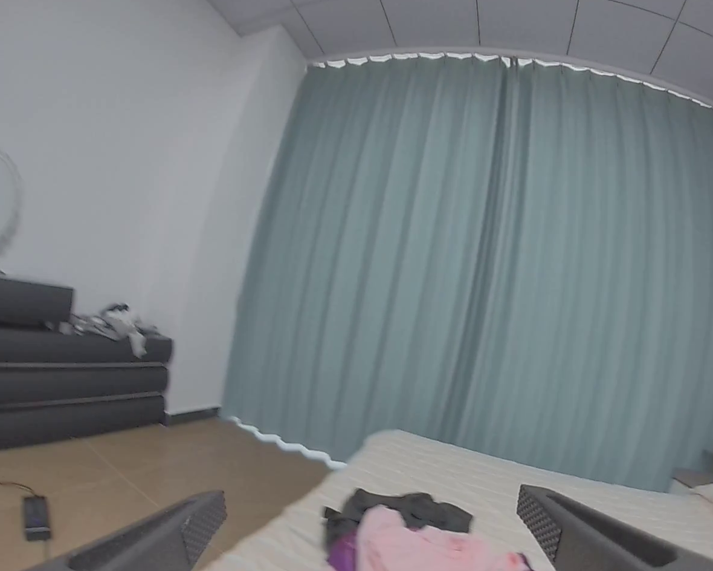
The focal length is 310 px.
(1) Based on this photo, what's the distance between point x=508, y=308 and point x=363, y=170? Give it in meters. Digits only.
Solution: 1.22
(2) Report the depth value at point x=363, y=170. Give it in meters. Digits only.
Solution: 2.00
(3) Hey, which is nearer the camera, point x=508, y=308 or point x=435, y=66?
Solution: point x=508, y=308
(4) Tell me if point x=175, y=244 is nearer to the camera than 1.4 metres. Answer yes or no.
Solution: no
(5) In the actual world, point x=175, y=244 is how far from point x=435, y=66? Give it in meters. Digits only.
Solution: 2.12
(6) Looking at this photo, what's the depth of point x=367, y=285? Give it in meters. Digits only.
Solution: 1.84
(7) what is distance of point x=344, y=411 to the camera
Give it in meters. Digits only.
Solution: 1.73
